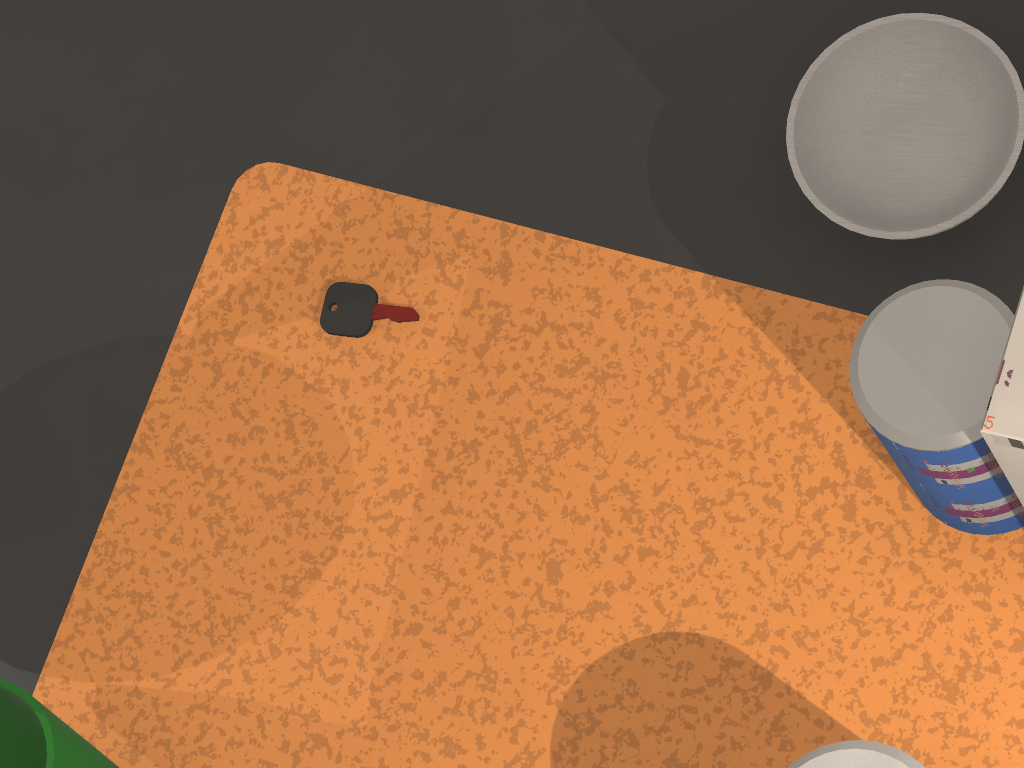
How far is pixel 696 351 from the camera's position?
1424 millimetres

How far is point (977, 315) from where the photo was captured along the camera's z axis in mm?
1263

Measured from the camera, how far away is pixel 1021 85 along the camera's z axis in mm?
1386

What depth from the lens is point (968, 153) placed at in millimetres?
1412

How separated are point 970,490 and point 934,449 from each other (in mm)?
53

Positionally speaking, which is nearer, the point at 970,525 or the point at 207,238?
the point at 970,525

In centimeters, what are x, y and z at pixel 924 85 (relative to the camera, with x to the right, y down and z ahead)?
(17.0, -12.3, 142.6)

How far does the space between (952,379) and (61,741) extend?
371mm

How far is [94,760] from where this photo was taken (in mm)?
1378

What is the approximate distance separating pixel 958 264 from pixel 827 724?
0.20 meters

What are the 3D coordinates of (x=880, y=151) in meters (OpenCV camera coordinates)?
(0.151, -0.096, 1.424)

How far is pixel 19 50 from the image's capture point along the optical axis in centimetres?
156.8

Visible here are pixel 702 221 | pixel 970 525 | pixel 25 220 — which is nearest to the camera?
pixel 970 525

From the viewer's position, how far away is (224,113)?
152.6cm

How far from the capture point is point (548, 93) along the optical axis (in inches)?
58.35

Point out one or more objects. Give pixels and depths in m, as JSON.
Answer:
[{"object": "bowl", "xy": [906, 126], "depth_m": 1.424}]

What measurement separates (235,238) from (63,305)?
8.3 centimetres

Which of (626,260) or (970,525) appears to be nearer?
(970,525)
